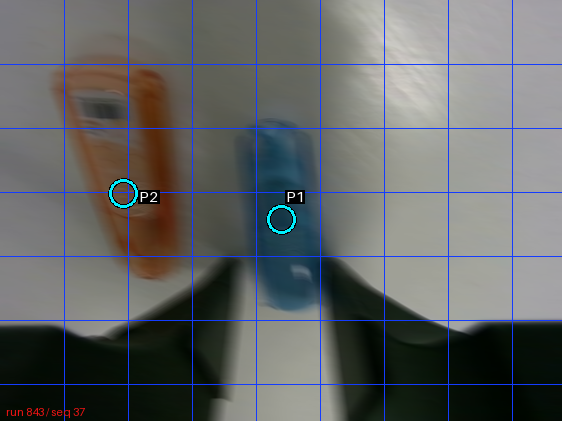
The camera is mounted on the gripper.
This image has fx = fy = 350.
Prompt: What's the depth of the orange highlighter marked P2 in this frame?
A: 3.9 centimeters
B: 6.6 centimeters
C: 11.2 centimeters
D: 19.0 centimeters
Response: C

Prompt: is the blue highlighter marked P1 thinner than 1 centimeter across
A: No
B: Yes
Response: A

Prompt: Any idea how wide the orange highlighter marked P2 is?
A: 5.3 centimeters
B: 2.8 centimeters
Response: B

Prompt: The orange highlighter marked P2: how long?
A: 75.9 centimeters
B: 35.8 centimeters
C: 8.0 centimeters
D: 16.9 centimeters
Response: C

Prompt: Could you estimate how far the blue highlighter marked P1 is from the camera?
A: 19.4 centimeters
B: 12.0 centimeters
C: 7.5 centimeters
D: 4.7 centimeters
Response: B

